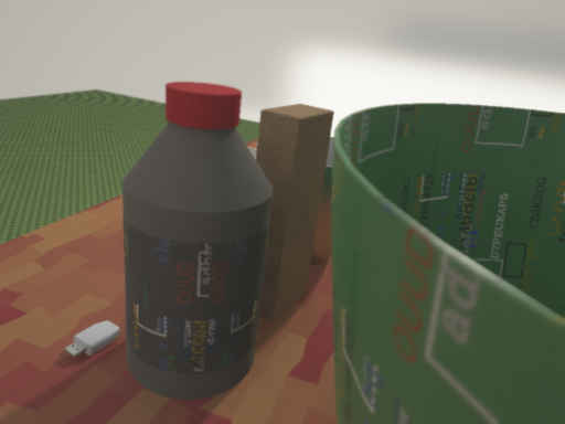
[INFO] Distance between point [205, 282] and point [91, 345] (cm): 8
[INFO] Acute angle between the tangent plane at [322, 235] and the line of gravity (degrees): 13
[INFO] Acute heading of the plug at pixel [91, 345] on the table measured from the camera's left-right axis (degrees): 58
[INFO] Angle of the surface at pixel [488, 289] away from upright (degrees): 7
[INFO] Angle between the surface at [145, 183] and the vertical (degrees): 36
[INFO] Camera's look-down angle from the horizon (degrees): 23
